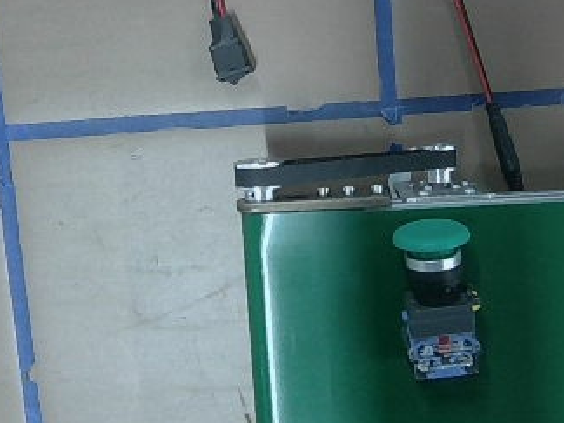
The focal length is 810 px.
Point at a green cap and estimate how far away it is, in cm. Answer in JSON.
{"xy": [429, 239], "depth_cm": 41.5}
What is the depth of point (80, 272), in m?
0.506
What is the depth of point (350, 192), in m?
0.433
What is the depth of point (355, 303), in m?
0.431
